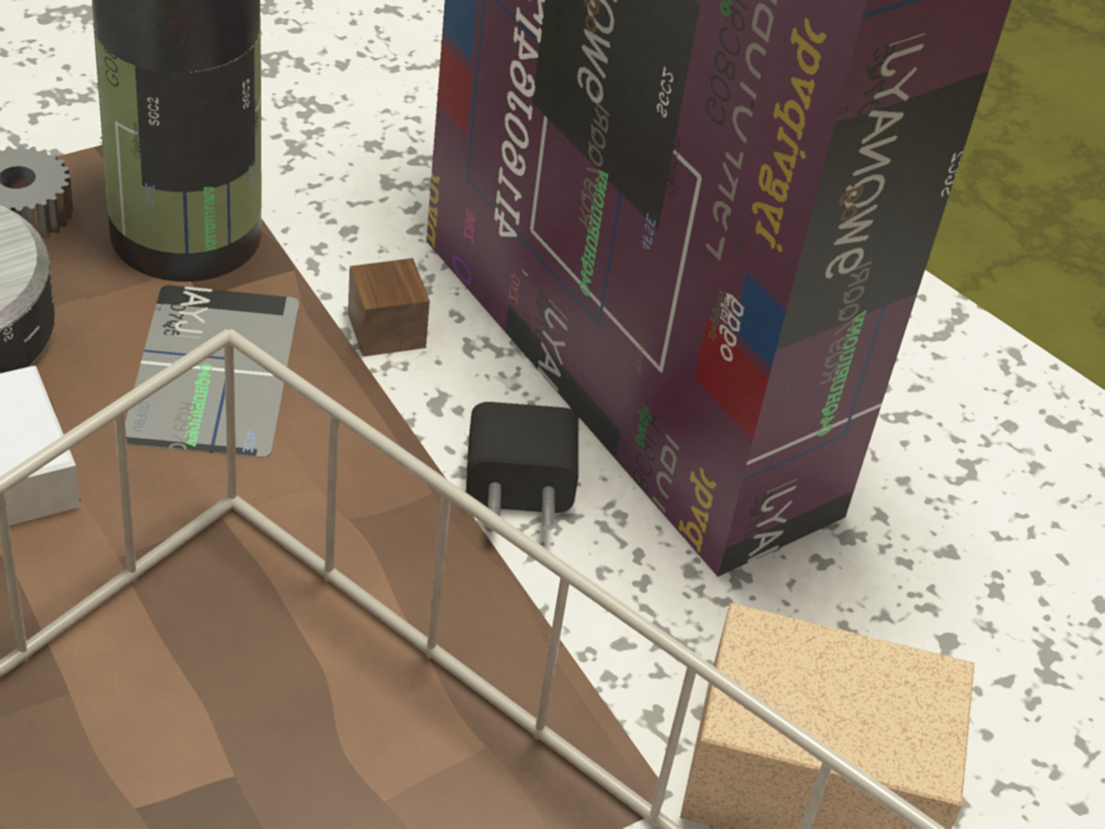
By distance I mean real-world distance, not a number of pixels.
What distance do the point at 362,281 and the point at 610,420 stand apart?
110 millimetres

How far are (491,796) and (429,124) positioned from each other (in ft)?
1.130

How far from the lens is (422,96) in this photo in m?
0.859

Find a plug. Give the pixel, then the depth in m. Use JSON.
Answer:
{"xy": [523, 458], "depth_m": 0.674}

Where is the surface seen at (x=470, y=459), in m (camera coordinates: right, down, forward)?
(-0.029, 0.016, 0.677)

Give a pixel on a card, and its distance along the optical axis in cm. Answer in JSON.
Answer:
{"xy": [202, 389], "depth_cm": 71.7}

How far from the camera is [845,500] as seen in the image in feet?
2.285

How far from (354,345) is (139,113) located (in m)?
0.118

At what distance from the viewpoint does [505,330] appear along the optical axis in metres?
0.755

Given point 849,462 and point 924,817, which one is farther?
point 849,462

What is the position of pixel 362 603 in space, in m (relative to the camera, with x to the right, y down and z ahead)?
(-0.064, 0.064, 0.651)

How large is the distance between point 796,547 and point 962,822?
120mm

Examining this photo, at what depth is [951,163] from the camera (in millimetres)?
587

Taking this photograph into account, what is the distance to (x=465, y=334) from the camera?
754 mm

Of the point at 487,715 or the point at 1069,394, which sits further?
the point at 1069,394

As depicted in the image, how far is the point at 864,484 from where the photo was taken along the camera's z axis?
0.720 m

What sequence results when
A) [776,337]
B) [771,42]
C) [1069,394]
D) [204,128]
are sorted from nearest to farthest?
[771,42] < [776,337] < [204,128] < [1069,394]

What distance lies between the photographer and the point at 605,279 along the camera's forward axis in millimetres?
675

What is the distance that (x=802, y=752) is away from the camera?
57.8cm
